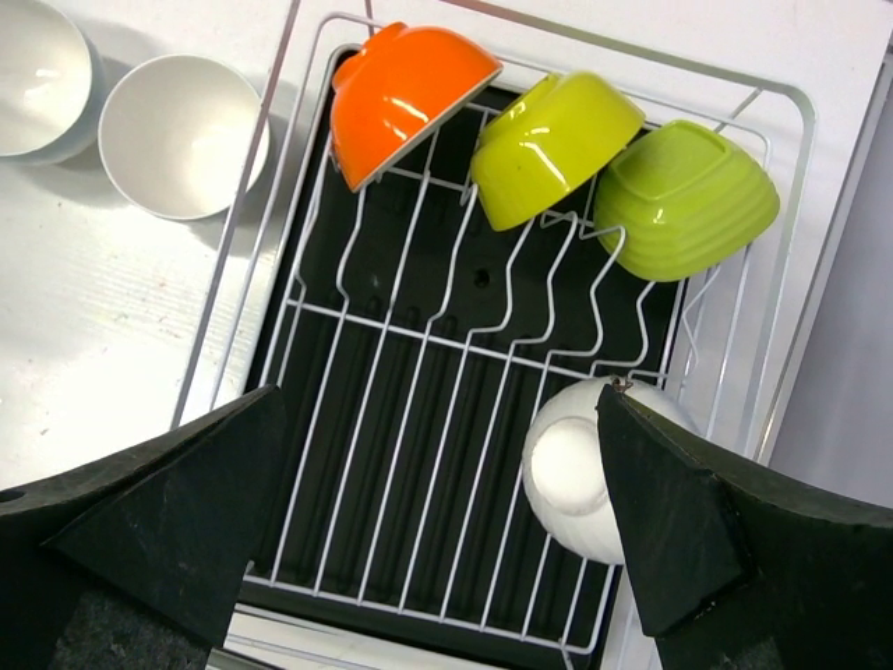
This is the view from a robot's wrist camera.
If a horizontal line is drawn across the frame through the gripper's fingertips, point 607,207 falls above it.
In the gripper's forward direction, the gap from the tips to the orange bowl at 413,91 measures 19.7 cm.
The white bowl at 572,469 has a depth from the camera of 30.6 cm.
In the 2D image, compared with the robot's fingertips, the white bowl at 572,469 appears lower.
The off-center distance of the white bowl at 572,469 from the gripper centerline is 6.9 cm to the right.
